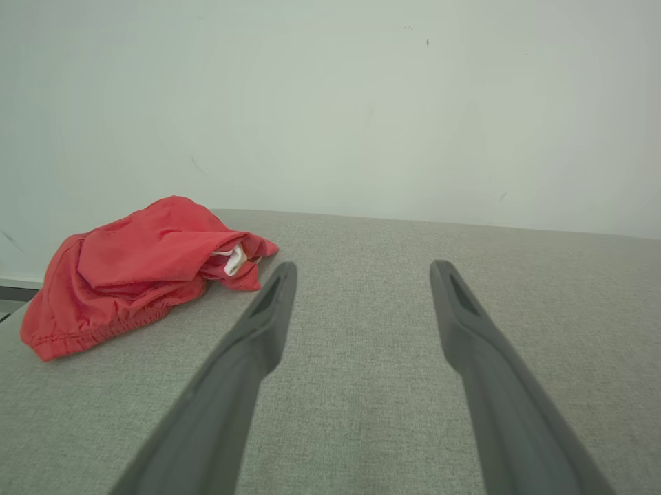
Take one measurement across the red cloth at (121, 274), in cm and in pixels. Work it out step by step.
Real span: about 17.9 cm
Edge pixels: (27, 308), (243, 232)
Span in the image = sqrt((243 - 27)^2 + (308 - 232)^2) = 229 px
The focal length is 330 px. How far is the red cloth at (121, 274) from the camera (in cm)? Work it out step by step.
Depth = focal length * real span / span in the image = 330 * 17.9 / 229 = 25.8 cm
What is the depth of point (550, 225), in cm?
66.4
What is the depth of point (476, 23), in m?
0.512
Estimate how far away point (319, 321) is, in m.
0.278
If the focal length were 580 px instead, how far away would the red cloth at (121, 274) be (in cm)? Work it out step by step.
Depth = focal length * real span / span in the image = 580 * 17.9 / 229 = 45.3 cm
